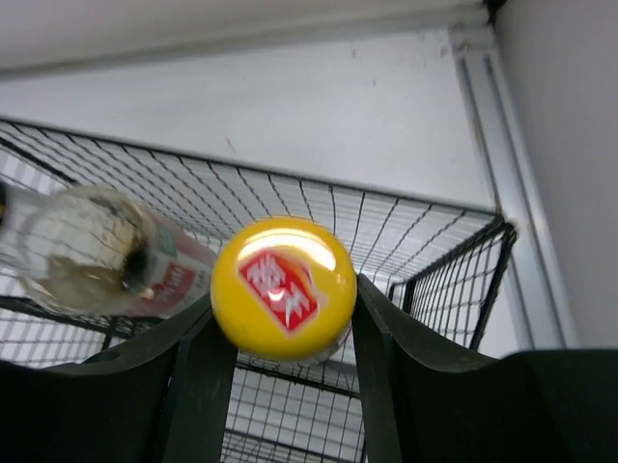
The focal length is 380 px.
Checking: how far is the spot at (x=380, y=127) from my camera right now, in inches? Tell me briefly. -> In camera coordinates, the spot at (x=380, y=127) has a depth of 16.3 inches.
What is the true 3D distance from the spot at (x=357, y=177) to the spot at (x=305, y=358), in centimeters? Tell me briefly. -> Between the spot at (x=357, y=177) and the spot at (x=305, y=358), the distance is 31.5 centimeters.
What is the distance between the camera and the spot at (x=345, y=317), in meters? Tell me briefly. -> The distance from the camera to the spot at (x=345, y=317) is 0.107 meters.
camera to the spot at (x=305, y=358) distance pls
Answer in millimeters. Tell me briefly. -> The range from the camera to the spot at (x=305, y=358) is 105 millimeters.
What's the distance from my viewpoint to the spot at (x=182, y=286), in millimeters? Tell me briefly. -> From the lens, the spot at (x=182, y=286) is about 225 millimeters away.
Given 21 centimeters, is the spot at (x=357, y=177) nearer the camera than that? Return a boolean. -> False
